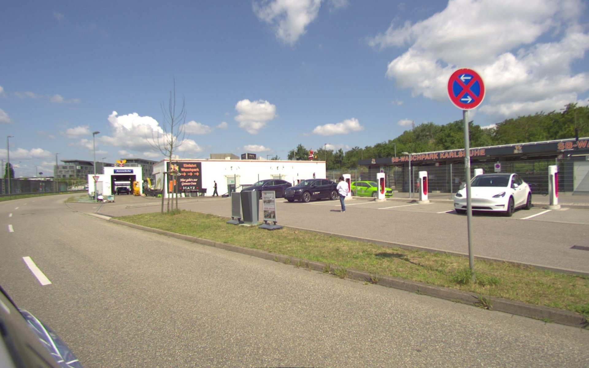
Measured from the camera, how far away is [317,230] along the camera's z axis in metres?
9.55

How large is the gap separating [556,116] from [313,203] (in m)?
74.3

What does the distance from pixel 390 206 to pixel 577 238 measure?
9385 mm

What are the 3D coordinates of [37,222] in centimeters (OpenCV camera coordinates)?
(-1294, 196, 1571)

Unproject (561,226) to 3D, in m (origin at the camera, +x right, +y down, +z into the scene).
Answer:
(8.19, 1.27, 9.24)

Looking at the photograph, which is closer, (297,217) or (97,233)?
(97,233)

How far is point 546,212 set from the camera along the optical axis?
12.3 m

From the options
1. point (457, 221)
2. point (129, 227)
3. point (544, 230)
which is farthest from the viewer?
point (129, 227)

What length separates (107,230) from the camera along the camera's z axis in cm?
1200

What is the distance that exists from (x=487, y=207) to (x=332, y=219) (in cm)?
580

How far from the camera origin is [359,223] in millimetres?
10904

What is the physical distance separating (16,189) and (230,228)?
9081cm

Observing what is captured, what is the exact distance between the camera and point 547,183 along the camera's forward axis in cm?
1530

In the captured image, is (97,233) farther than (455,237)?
Yes

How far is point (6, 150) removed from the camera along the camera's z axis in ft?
166

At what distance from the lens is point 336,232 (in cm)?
909

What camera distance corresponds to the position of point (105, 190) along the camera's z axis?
48.7 metres

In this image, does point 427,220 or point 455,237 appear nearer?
point 455,237

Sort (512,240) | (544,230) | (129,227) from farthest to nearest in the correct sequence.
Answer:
(129,227)
(544,230)
(512,240)

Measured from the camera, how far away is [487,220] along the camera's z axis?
10955 mm

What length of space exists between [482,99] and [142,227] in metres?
11.6

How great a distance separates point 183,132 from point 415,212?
1088 cm

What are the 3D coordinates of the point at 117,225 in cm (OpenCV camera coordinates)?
(-763, 181, 1355)
